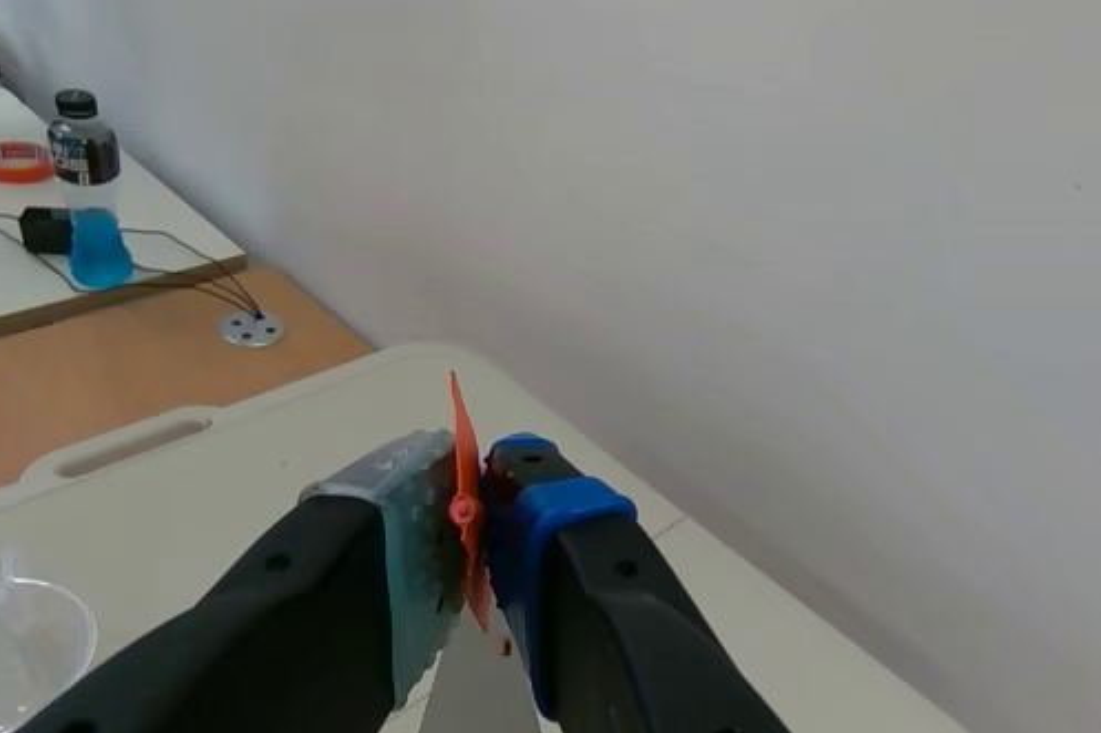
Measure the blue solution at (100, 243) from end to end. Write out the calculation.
True size ≈ 9.3 cm
Opposite edges: (100, 209), (100, 288)
Size in the image = 288 − 209 = 79 px
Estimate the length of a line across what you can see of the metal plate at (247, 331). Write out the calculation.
True size ≈ 7.1 cm
Opposite edges: (220, 328), (282, 328)
Size in the image = 282 − 220 = 62 px
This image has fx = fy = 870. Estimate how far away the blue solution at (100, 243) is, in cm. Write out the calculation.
Depth = focal length × true size / size in the image = 870 × 9.3 / 79 = 102.4 cm
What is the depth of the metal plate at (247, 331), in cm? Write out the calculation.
Depth = focal length × true size / size in the image = 870 × 7.1 / 62 = 99.6 cm
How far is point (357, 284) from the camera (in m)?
1.039
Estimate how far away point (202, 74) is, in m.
1.088
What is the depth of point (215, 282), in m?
1.099
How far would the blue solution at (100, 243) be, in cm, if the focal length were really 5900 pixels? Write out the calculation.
Depth = focal length × true size / size in the image = 5900 × 9.3 / 79 = 694.6 cm
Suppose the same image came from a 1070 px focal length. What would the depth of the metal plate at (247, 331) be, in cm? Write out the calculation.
Depth = focal length × true size / size in the image = 1070 × 7.1 / 62 = 122.5 cm
